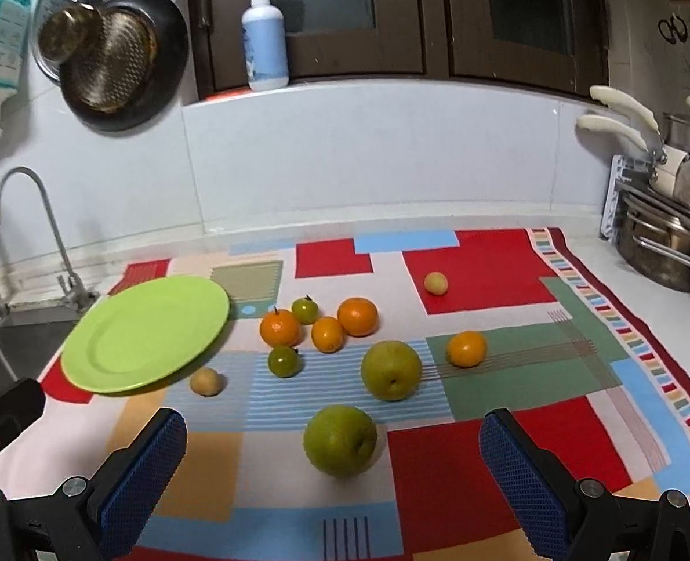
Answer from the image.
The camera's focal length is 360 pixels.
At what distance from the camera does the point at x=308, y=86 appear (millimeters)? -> ~454 millimeters
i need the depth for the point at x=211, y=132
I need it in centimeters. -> ~47 centimeters
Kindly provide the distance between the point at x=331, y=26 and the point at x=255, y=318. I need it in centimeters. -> ~47 centimeters
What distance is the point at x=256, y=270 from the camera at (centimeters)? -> ~50 centimeters
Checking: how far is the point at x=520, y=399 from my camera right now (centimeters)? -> ~27 centimeters
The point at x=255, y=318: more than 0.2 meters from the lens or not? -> yep
